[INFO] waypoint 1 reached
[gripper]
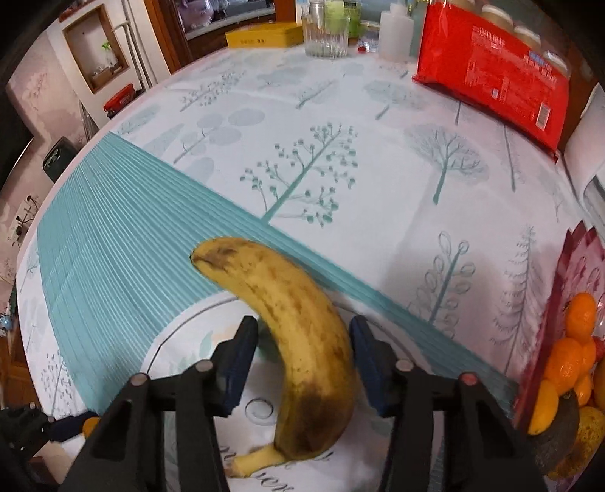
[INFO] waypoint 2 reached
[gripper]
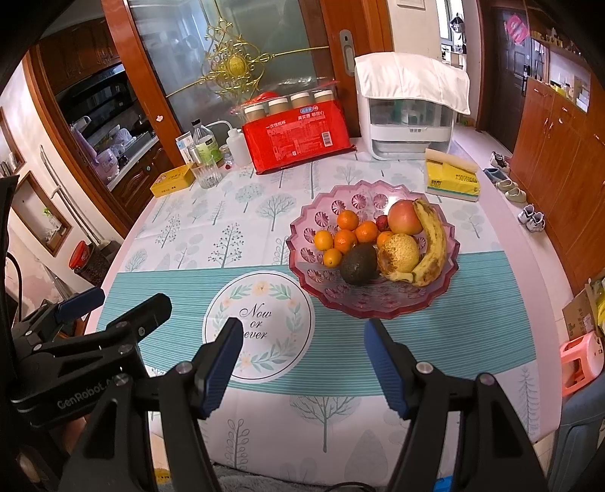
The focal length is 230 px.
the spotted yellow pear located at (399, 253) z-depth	30.9cm
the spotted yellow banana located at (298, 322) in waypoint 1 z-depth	9.9cm
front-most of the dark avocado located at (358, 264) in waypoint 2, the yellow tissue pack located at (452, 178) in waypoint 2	The dark avocado
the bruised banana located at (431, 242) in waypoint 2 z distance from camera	30.0cm
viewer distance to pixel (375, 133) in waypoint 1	18.8cm
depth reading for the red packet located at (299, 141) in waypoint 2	57.4cm
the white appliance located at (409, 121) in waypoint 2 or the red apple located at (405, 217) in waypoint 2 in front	The red apple
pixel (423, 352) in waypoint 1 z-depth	11.7cm
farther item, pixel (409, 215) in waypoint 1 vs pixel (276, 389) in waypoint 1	Pixel (409, 215) in waypoint 1
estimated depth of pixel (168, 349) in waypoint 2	36.5cm
